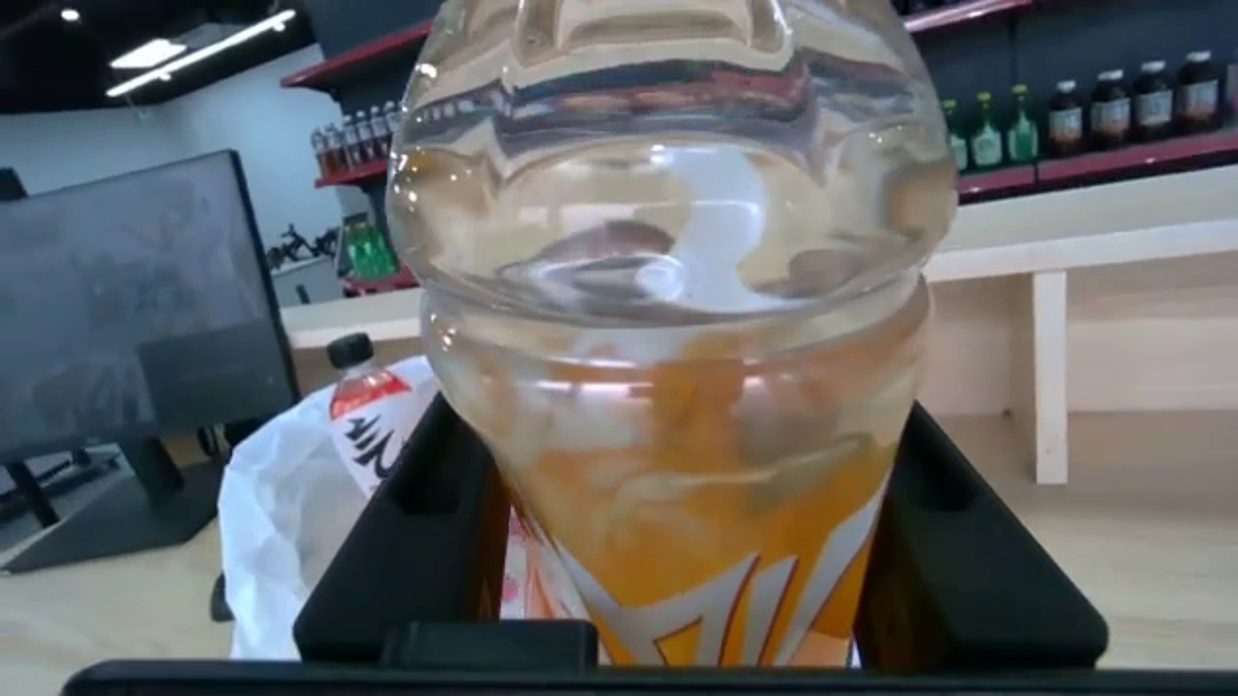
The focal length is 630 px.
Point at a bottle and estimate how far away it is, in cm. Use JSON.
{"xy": [376, 403], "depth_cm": 39.9}
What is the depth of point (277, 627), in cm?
36.8
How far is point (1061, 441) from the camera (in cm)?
39.3
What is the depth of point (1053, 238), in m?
0.365
